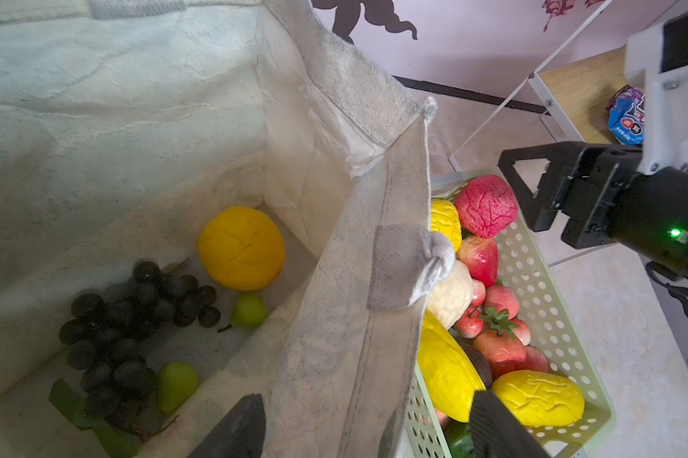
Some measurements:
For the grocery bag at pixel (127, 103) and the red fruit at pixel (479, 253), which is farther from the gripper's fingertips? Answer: red fruit
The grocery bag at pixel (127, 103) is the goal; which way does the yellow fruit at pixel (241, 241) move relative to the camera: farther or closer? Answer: closer
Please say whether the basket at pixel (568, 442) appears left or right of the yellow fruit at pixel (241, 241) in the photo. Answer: right
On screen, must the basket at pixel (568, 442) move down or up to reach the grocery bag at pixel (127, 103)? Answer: up
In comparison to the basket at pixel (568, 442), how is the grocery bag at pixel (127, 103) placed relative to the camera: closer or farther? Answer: closer
